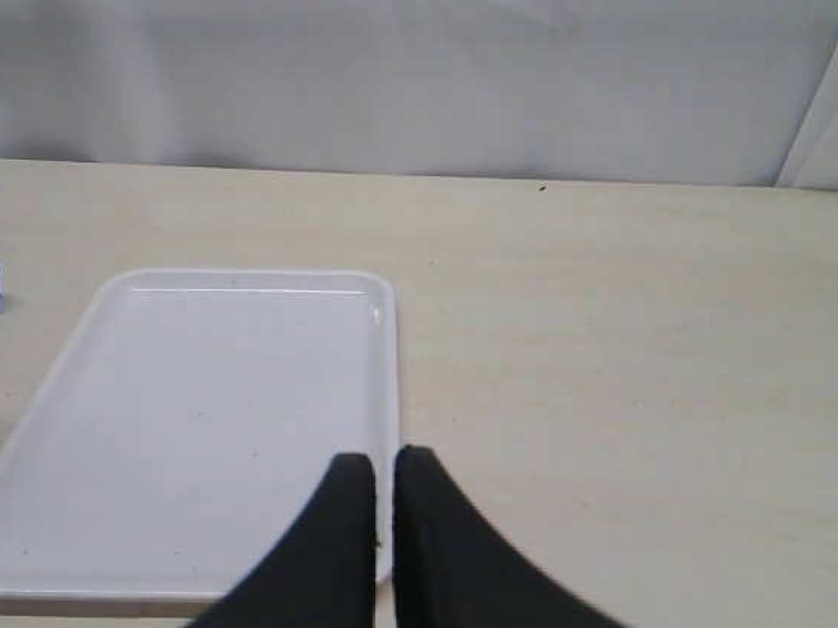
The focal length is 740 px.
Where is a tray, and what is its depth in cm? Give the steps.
Location: (190, 417)
Opposite edges: (14, 433), (398, 438)
Size in the image = √((398 - 14)² + (438 - 433)²) = 384 px
True size ≈ 19.9 cm
Distance from the camera = focal length · true size / size in the image = 740 · 19.9 / 384 = 38.3 cm
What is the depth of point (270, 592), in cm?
7.5
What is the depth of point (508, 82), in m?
0.646
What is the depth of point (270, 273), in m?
0.529
